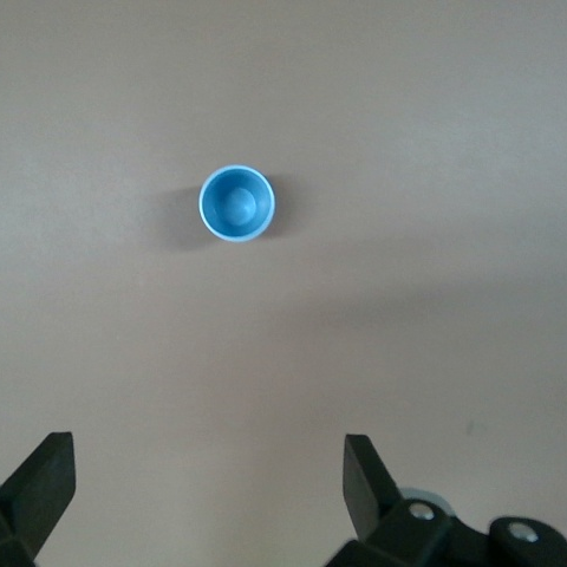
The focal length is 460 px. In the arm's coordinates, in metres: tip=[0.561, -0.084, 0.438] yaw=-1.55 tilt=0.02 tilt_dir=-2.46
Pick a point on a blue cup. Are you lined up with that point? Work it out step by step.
Blue cup: at (238, 200)
Spot straight below the gripper: (225, 301)
Error right in the picture ≈ 0.019 m
Error up in the picture ≈ 0.128 m
Picture right, in the arm's axes = (cos(yaw), sin(yaw)) = (cos(-1.55), sin(-1.55)) = (0.021, -1.000)
Picture up, in the arm's axes = (-sin(yaw), cos(yaw)) = (1.000, 0.021)
Move = error right × picture right + error up × picture up = 0.019 × (0.021, -1.000) + 0.128 × (1.000, 0.021) = (0.128, -0.016) m
Target = tip + move = (0.561, -0.084) + (0.128, -0.016) = (0.689, -0.100) m
Distance to move = √(0.128² + (-0.016)²) = 0.129 m
Lined up (within 0.02 m)? 0.129 ≥ 0.02, so no
